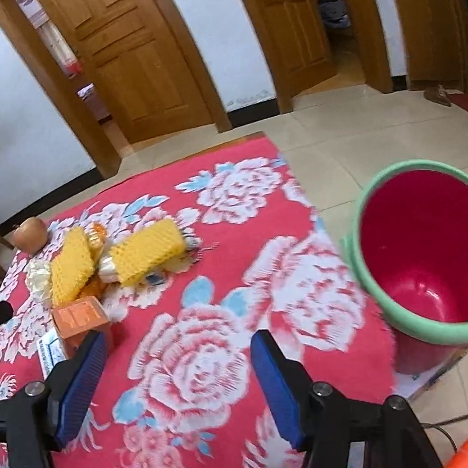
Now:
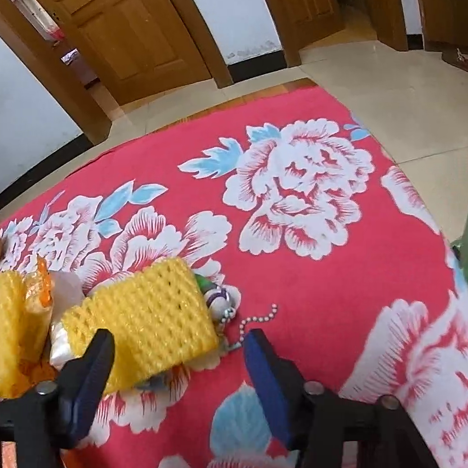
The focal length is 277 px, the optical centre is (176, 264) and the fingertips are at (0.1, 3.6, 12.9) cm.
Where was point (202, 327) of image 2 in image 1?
[179, 241]
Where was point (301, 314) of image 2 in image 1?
[228, 245]
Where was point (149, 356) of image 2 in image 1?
[154, 259]
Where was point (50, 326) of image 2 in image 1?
[100, 258]
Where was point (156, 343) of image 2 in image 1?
[158, 253]
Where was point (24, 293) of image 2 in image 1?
[89, 239]
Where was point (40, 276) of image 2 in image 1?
[97, 232]
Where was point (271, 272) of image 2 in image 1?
[216, 230]
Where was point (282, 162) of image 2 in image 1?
[231, 182]
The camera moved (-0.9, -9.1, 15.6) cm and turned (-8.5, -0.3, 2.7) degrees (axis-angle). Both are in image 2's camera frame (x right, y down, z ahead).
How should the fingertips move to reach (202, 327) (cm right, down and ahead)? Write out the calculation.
Match in image 1: (179, 241)
Lens distortion: small
With the camera's turn undone = (179, 241) rotated by (8.5, 0.3, -2.7) degrees = (178, 199)
Shift in y = 199 - 327 = -128 px
Pixels from centre = 199 - 264 = -65 px
Depth = (focal length · move down - pixels from centre · move ahead) / shift = (277 · (-9.1) - (-65) · 15.6) / (-128) = (-2520.7 - (-1014)) / (-128) = -1506.7 / (-128) = 11.8 cm
Right of the camera = (x - centre x) · depth / focal length = (202 - 176) · 11.8 / 277 = 1.1 cm
Down from the camera = (y - centre y) · depth / focal length = (327 - 264) · 11.8 / 277 = 2.7 cm
Offset = (right, down, depth) - fingertips = (1.1, 2.7, 11.8) - (0.1, 3.6, 12.9) = (1.0, -0.9, -1.1) cm
Is that point where the fingertips would close? maybe
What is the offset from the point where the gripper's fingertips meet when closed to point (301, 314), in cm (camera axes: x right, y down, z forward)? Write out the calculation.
Match in image 1: (228, 245)
Lens distortion: significant, but it mostly cancels in the depth
With the camera's turn undone = (228, 245) rotated by (8.5, 0.3, -2.7) degrees = (229, 200)
Shift in y = 200 - 314 = -114 px
Pixels from centre = 200 - 264 = -64 px
Depth = (focal length · move down - pixels from centre · move ahead) / shift = (277 · (-9.1) - (-64) · 15.6) / (-114) = (-2520.7 - (-998.4)) / (-114) = -1522.3 / (-114) = 13.4 cm
Right of the camera ≈ 6.5 cm
Down from the camera ≈ 2.6 cm
Offset = (right, down, depth) - fingertips = (6.5, 2.6, 13.4) - (0.1, 3.6, 12.9) = (6.4, -1.0, 0.5) cm
Is that point where the fingertips would close? no
